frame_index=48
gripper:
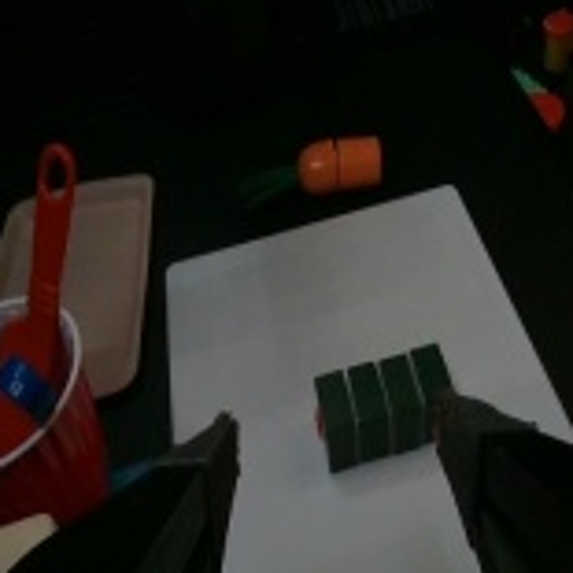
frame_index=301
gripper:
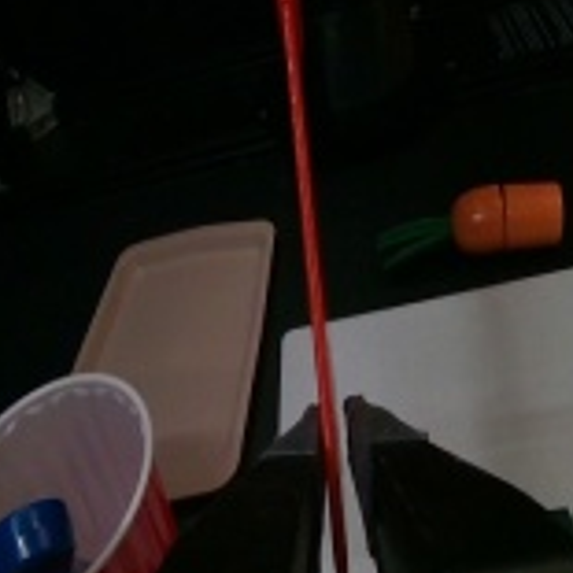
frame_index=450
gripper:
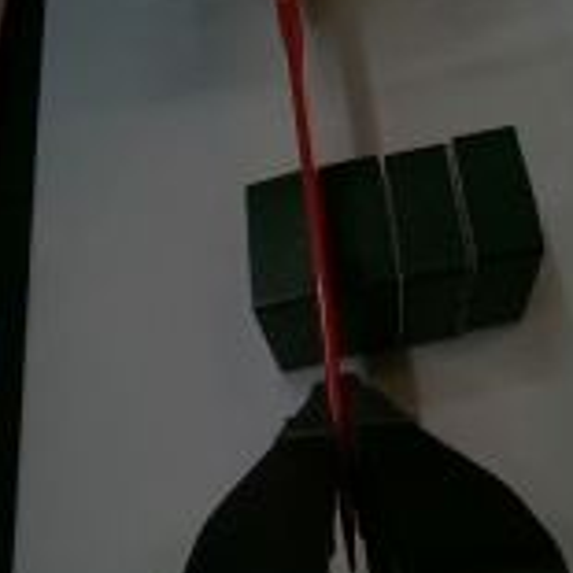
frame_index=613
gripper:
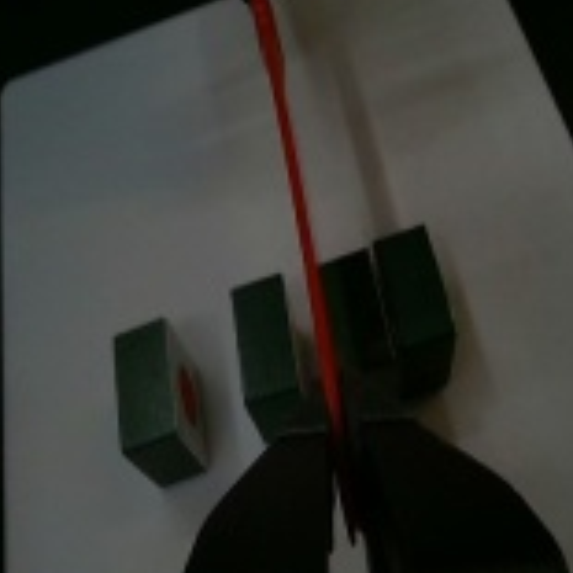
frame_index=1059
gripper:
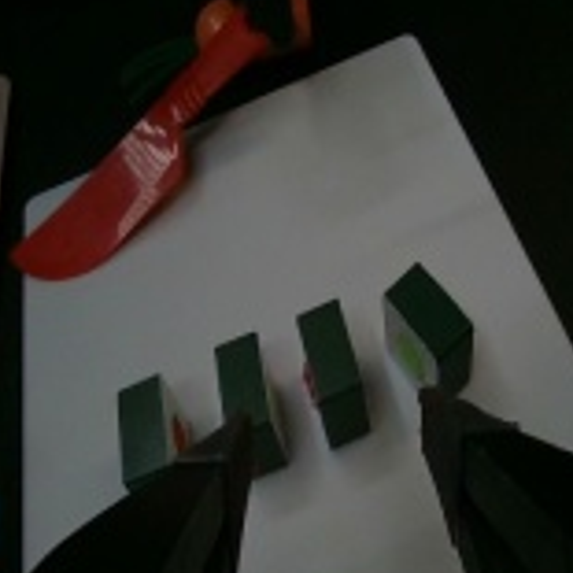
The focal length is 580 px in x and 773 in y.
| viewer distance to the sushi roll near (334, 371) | 24.6 cm |
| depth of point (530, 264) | 29.4 cm |
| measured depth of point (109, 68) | 44.2 cm |
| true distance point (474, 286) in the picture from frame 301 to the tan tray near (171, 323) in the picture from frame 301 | 23.5 cm |
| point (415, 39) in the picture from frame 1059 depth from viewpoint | 38.9 cm |
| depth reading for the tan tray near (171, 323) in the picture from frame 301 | 46.9 cm |
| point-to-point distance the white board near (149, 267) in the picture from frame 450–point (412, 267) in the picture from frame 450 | 11.2 cm |
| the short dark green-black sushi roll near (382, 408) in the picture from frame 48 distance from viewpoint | 36.5 cm |
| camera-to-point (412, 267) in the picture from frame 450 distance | 17.0 cm |
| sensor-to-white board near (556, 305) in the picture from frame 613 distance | 22.5 cm |
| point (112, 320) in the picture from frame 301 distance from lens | 48.7 cm |
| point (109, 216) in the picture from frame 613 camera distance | 27.2 cm |
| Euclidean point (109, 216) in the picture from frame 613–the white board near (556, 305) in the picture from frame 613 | 19.7 cm |
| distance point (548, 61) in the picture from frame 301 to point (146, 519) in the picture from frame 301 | 50.9 cm |
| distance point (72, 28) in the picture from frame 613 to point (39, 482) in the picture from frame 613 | 18.0 cm |
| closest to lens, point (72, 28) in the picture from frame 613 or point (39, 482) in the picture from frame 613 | point (39, 482) in the picture from frame 613 |
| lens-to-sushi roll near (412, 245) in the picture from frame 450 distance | 17.3 cm |
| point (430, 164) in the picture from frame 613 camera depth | 25.5 cm |
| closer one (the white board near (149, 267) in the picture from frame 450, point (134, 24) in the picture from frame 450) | the white board near (149, 267) in the picture from frame 450 |
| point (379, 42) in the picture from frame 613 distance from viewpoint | 28.0 cm |
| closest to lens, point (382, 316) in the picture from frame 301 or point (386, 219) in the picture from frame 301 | point (382, 316) in the picture from frame 301 |
